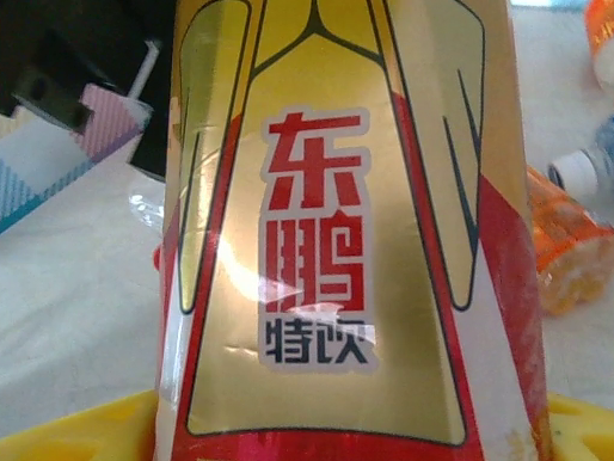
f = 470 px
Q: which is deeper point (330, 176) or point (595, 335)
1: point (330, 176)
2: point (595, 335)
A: 2
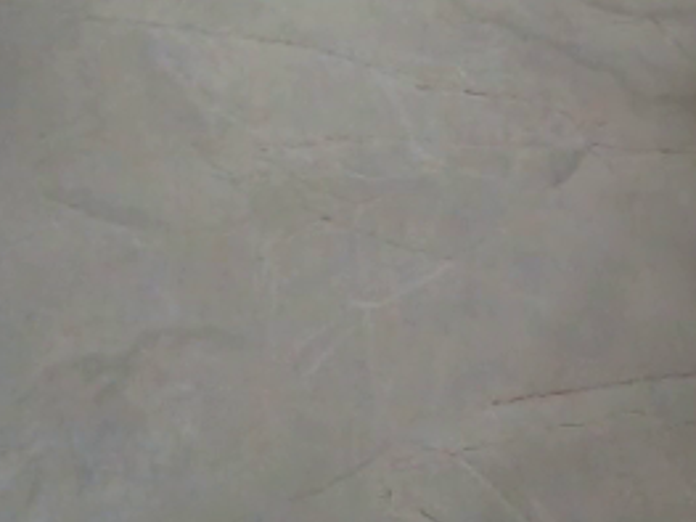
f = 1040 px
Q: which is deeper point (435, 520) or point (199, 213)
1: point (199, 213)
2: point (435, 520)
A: 1
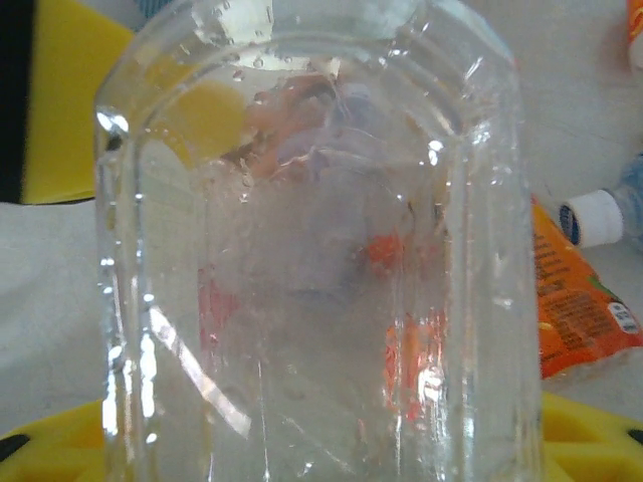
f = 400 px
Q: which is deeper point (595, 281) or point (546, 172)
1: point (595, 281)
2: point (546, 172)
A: 2
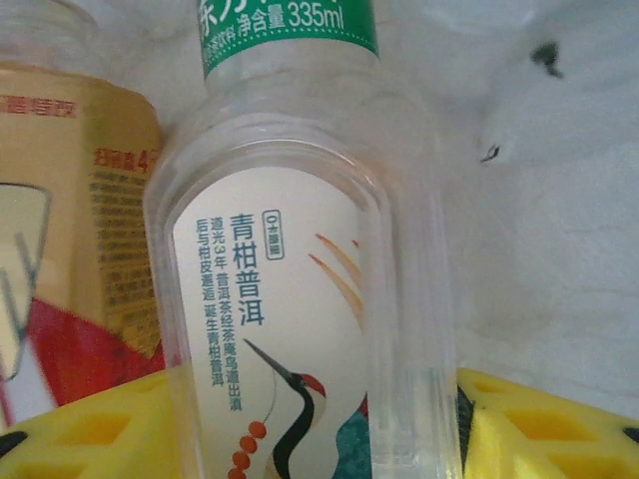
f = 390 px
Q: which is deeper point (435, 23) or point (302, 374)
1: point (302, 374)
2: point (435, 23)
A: 2
